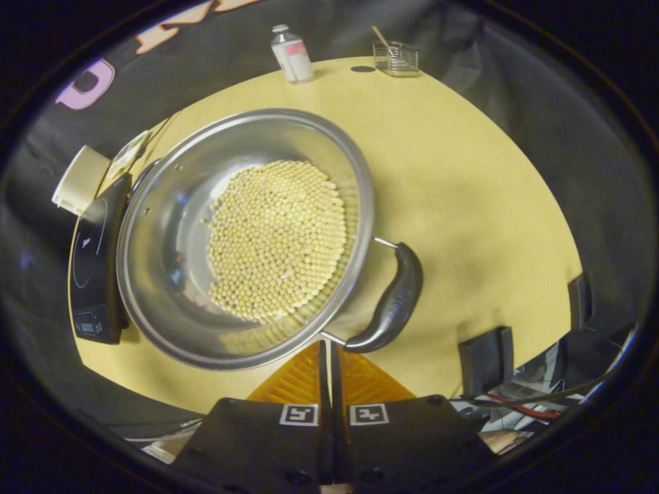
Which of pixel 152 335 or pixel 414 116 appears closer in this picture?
pixel 152 335

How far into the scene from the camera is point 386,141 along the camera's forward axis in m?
0.253

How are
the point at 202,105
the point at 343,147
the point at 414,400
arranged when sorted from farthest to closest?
the point at 202,105 > the point at 343,147 > the point at 414,400

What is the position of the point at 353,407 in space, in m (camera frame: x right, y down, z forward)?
(0.009, 0.067, 0.060)

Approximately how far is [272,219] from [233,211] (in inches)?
2.06

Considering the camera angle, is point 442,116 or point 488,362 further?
point 442,116

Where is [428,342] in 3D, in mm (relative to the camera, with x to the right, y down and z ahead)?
(90, 97, 168)

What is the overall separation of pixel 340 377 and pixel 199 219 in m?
0.252

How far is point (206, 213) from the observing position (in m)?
0.241

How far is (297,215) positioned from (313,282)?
7.7 cm

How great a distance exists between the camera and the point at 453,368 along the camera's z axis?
15.5 cm

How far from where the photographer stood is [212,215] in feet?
0.783

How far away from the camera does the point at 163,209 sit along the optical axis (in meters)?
0.221

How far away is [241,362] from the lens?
4.92 inches

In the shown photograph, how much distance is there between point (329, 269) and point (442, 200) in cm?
15.0

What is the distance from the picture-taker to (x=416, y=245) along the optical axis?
0.201 meters

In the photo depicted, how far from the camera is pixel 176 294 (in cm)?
20.6

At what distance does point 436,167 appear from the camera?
0.229 metres

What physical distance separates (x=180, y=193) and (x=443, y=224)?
315mm

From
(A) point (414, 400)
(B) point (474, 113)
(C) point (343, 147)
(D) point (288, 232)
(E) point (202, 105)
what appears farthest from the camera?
(E) point (202, 105)

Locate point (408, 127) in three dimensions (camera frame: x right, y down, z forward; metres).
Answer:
(0.113, -0.195, 0.259)

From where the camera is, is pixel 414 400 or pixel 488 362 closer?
pixel 414 400

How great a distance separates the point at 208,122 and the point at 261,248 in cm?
38.4
